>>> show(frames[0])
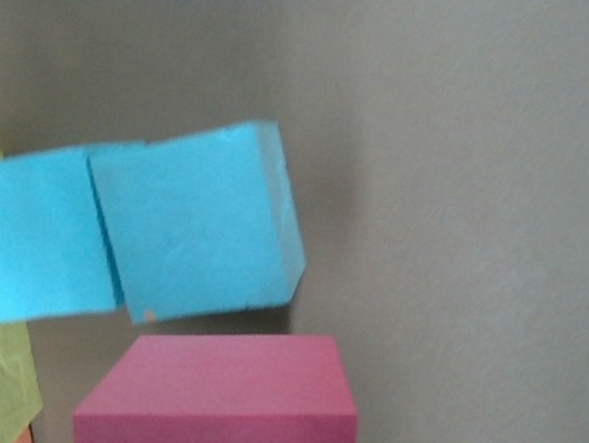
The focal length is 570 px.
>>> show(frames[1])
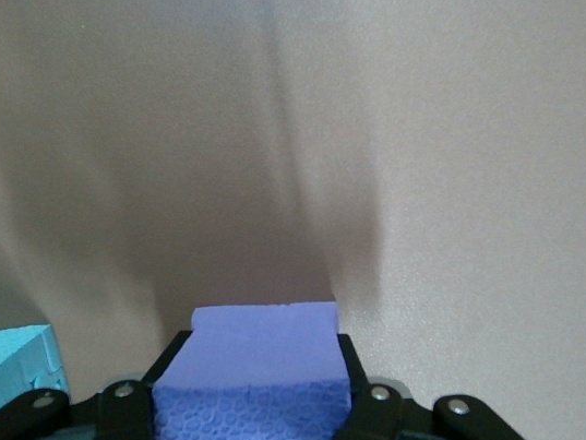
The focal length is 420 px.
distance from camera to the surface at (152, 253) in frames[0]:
19.2 cm
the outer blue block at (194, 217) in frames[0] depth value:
18.8 cm
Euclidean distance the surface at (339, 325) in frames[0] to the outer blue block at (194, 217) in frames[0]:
9.4 cm
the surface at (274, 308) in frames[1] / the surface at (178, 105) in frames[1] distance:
8.5 cm
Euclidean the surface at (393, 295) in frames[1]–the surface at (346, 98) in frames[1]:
7.8 cm
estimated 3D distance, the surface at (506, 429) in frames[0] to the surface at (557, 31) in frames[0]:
16.4 cm
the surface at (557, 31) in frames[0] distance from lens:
22.4 cm
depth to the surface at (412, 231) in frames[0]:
24.1 cm
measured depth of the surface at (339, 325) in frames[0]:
25.1 cm
